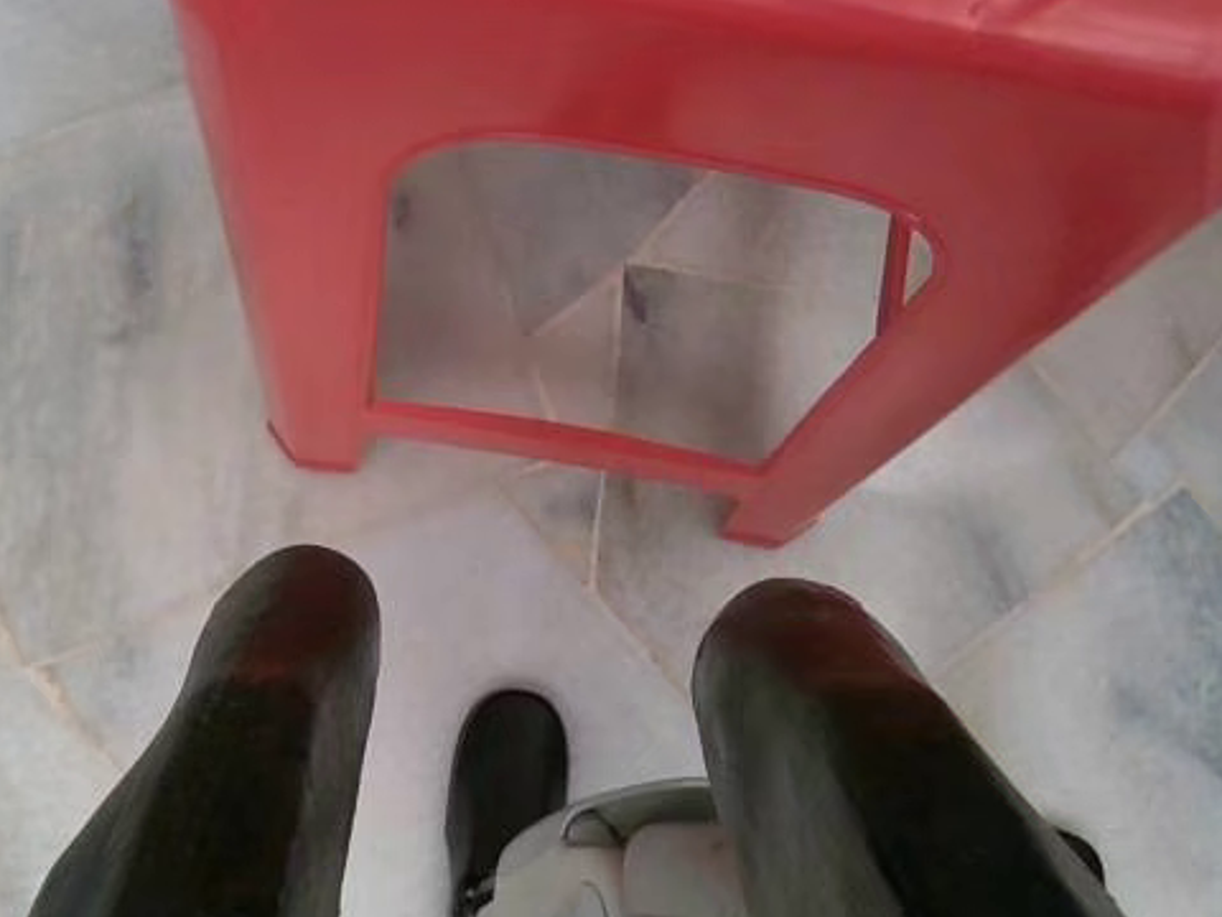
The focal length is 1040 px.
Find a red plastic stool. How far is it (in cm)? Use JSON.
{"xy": [1045, 120], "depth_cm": 22.2}
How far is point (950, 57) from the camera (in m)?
0.217
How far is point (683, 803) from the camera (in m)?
0.302
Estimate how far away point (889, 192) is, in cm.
24.6
